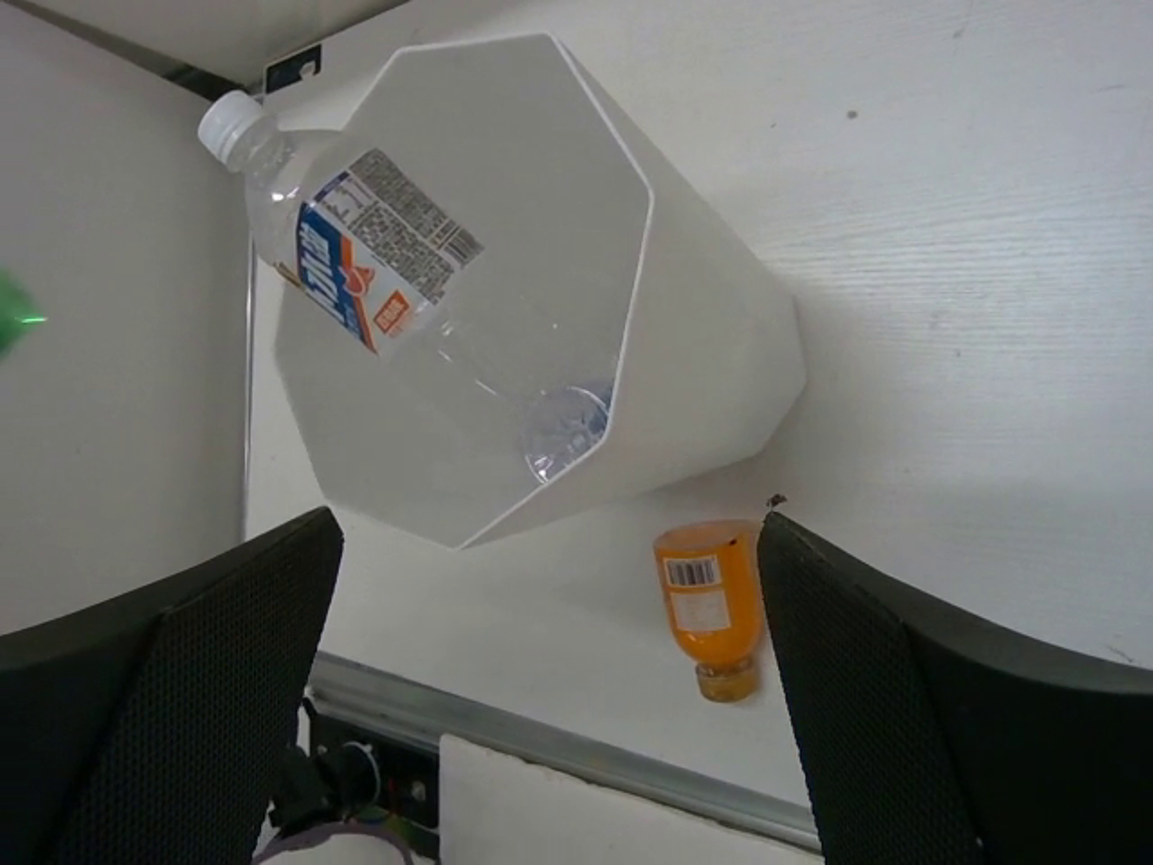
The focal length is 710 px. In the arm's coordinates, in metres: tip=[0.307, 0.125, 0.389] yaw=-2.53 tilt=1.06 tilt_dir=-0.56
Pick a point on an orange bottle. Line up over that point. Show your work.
Orange bottle: pixel (707, 559)
Going straight down, the gripper lands at: (899, 494)
Gap right in the image ≈ -0.105 m
Gap up in the image ≈ -0.044 m
Image right, in the arm's axes = (cos(yaw), sin(yaw)) = (cos(-2.53), sin(-2.53)) = (-0.819, -0.574)
Image up, in the arm's axes = (-sin(yaw), cos(yaw)) = (0.574, -0.819)
Move = gap right · image right + gap up · image up = -0.105 · (-0.819, -0.574) + (-0.044) · (0.574, -0.819) = (0.061, 0.096) m
Target = tip + move = (0.307, 0.125) + (0.061, 0.096) = (0.368, 0.221) m
Length of the move = √(0.061² + 0.096²) = 0.114 m
Lined up before moving (within 0.02 m)? 0.114 ≥ 0.02, so no
